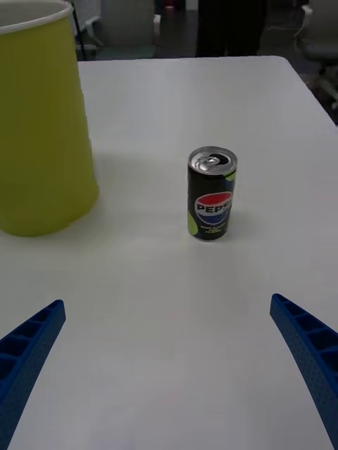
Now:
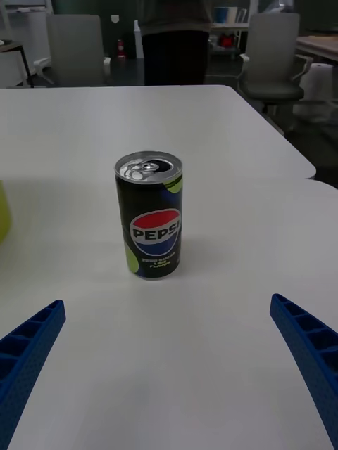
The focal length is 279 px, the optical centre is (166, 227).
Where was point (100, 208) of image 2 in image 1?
[164, 182]
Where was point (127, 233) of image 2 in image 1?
[191, 206]
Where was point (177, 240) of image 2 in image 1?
[227, 213]
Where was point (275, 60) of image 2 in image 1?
out of view
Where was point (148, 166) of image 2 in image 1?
[212, 160]
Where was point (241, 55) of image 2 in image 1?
[303, 7]
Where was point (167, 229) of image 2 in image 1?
[222, 206]
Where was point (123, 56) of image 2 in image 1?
[172, 7]
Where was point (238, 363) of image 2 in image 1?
[265, 302]
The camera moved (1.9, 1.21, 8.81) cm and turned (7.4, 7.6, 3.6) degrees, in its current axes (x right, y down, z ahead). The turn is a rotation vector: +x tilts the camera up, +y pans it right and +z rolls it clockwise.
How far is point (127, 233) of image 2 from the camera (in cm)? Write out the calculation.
Match in image 1: (191, 206)
Lens distortion: small
Without the rotation = (191, 206) rotated by (-7.4, -7.6, -3.6) degrees = (154, 242)
Shift in x = 154 − 127 = 27 px
Pixels from centre = 154 − 166 = -12 px
Depth = (focal length × move right − pixels from centre × move ahead) ÷ shift = (279 × 1.9 − (-12) × 8.81) ÷ 27 = (530.1 − (-105.72)) ÷ 27 = 635.82 ÷ 27 = 23.5 cm
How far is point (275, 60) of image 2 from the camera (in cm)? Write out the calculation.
Match in image 1: out of view, so can't triangulate
Estimated depth ≈ 229.2 cm
